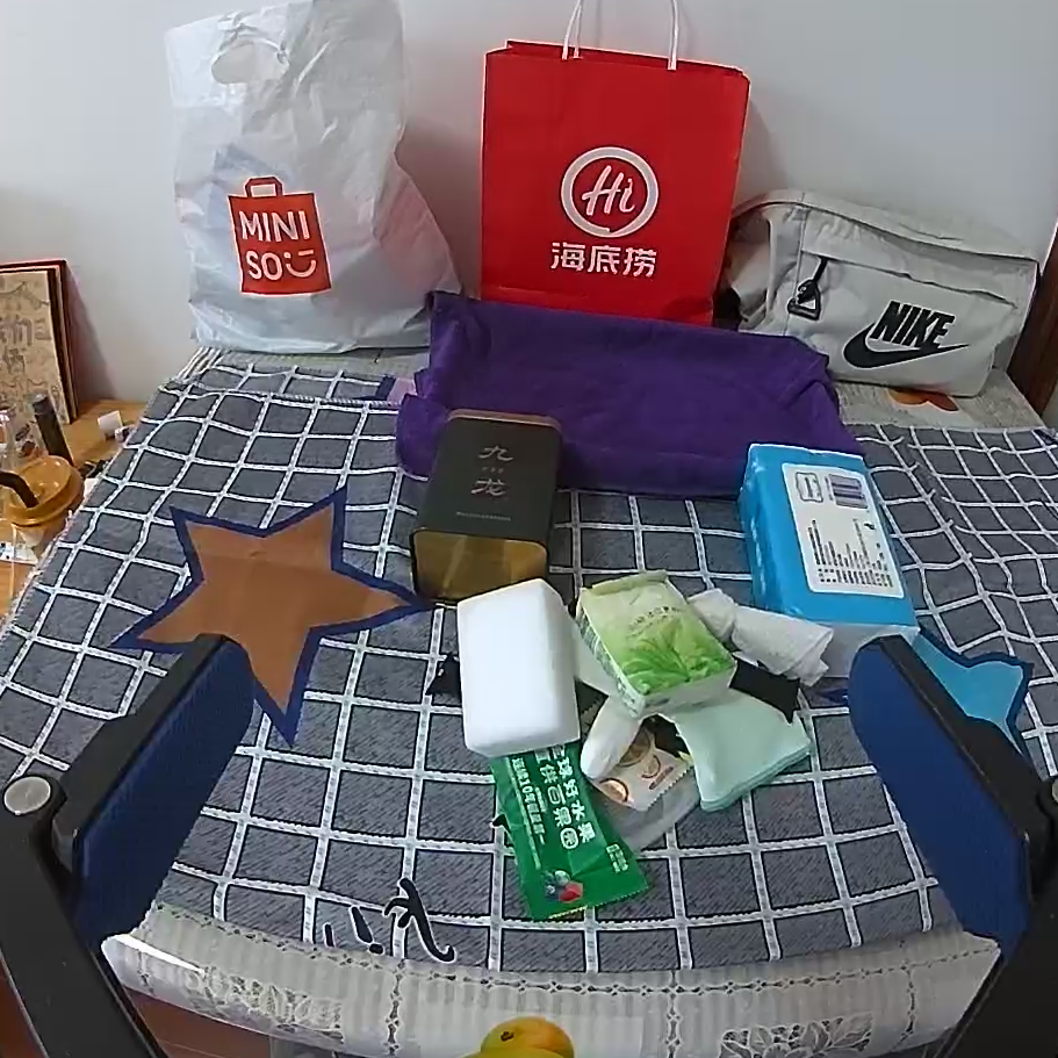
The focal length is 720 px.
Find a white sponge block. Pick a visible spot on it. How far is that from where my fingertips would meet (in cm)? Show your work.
Where the fingertips would meet: pixel (552, 624), depth: about 13.1 cm
White sponge block: pixel (513, 666), depth: about 32.8 cm
Forward = object depth - fingertip depth = 32.8 - 13.1 = 19.7 cm
Right of the fingertips: about -1.9 cm
Down from the fingertips: about 7.4 cm
Straight-line distance = sqrt(forward^2 + right^2 + down^2) = sqrt(19.7^2 + (-1.9)^2 + 7.4^2) = 21.1 cm
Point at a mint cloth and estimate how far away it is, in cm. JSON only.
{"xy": [739, 748], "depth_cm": 32.8}
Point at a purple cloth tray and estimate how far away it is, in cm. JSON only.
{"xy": [624, 390], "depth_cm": 62.3}
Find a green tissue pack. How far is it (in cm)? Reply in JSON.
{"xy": [652, 638], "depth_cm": 32.1}
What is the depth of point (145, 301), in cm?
77.9
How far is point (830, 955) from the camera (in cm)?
25.9
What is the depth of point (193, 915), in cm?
24.7
